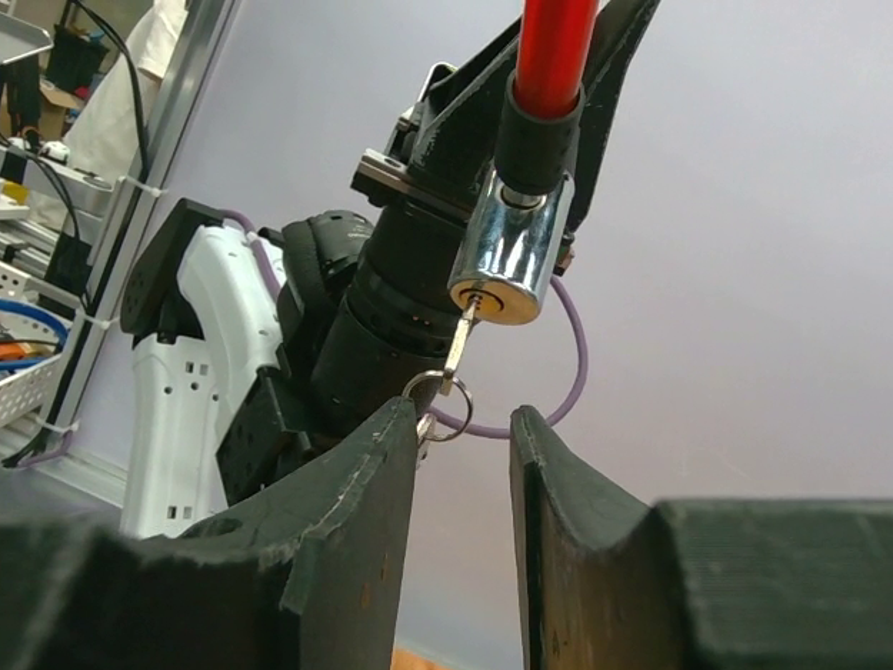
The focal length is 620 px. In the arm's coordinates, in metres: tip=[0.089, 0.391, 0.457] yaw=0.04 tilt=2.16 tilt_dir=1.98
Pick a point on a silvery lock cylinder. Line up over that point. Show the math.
Silvery lock cylinder: pixel (516, 227)
Going straight down, the gripper lands at: (462, 413)
Offset right in the picture ≈ -0.009 m, ignoring height (the point only appears right of the landing spot because of the viewpoint)
Offset up in the picture ≈ 0.003 m
Picture right, in the arm's axes = (cos(yaw), sin(yaw)) = (cos(0.04), sin(0.04)) = (0.999, 0.040)
Picture up, in the arm's axes = (-sin(yaw), cos(yaw)) = (-0.040, 0.999)
Move = offset right × picture right + offset up × picture up = -0.009 × (0.999, 0.040) + 0.003 × (-0.040, 0.999) = (-0.009, 0.003) m
Goal = tip + move = (0.089, 0.391) + (-0.009, 0.003) = (0.080, 0.394) m
Length of the move = √((-0.009)² + 0.003²) = 0.009 m
Lined up already (within 0.02 m)? 0.009 < 0.02, so yes
